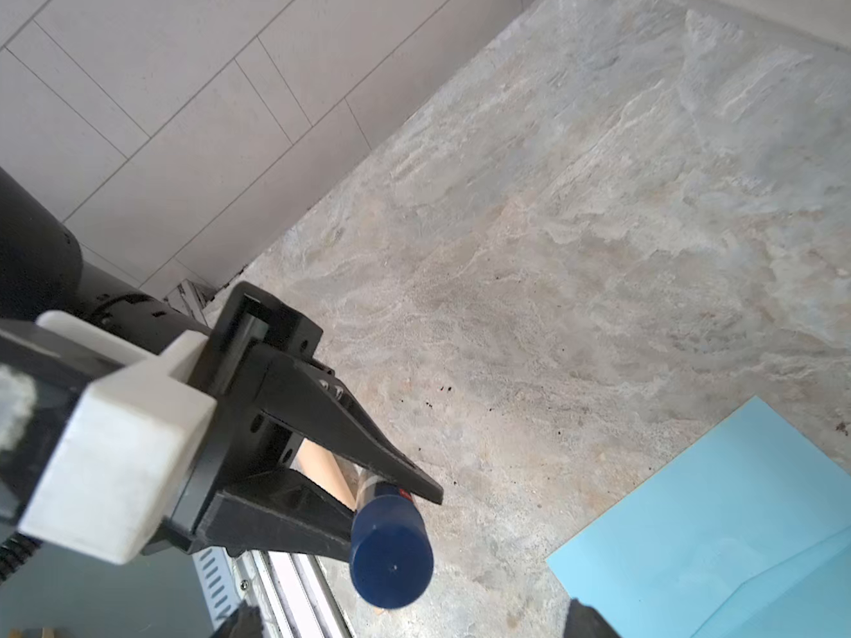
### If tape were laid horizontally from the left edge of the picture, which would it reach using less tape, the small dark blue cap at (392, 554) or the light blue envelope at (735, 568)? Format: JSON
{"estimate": "the small dark blue cap"}

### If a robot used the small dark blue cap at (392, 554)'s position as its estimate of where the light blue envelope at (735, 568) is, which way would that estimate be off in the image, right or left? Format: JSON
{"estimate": "left"}

